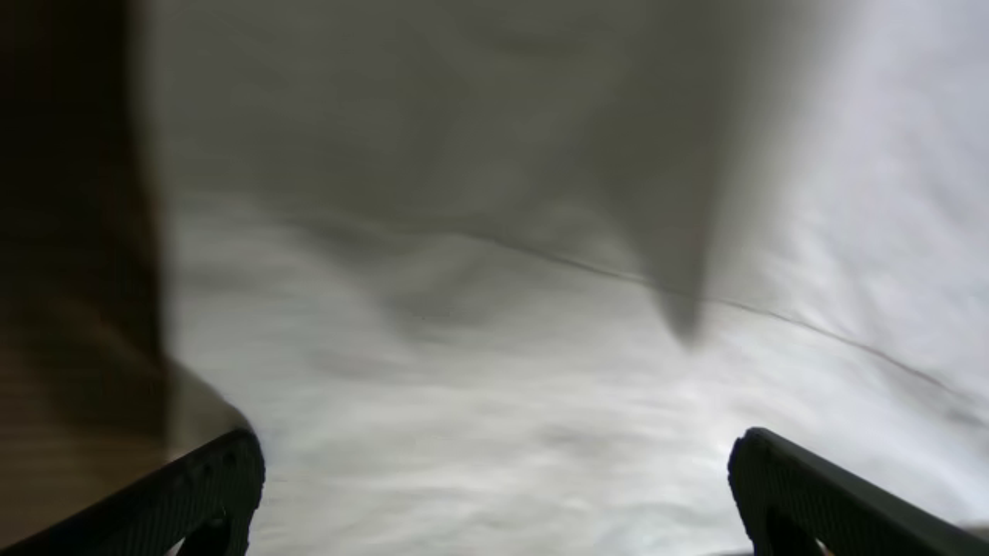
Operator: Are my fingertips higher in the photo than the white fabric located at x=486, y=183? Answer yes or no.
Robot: no
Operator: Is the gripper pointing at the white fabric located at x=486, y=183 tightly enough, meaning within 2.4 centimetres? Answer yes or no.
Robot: no
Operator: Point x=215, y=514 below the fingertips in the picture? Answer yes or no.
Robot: yes
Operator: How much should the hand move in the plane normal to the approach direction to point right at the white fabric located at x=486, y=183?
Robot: left 0.1 centimetres / up 4.9 centimetres
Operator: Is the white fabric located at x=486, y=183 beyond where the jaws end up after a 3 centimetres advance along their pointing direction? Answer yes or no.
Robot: no
